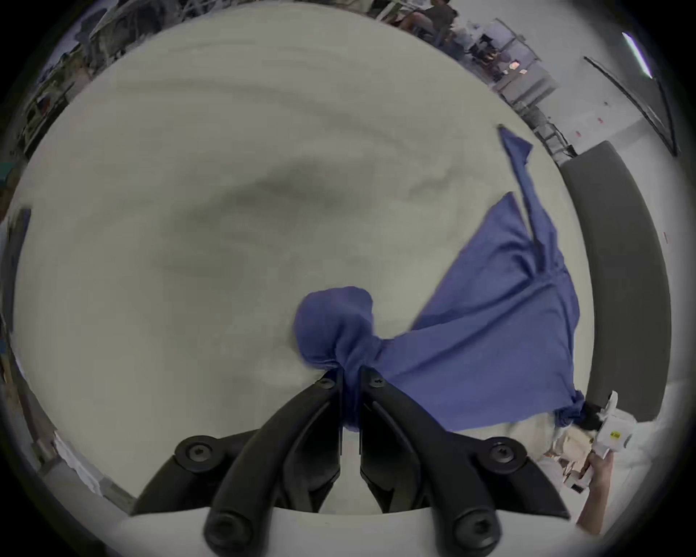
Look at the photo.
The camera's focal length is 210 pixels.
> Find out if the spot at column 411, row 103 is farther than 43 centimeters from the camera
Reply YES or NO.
NO.
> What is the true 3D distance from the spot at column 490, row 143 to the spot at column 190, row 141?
Just about 45.1 centimeters.
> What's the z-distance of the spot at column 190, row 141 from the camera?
The spot at column 190, row 141 sits about 11.8 centimeters away.
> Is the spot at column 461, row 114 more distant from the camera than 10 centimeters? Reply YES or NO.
YES.
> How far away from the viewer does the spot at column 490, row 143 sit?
It's roughly 26.8 centimeters from the lens.
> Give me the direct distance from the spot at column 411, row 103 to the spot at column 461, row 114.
approx 13.0 centimeters
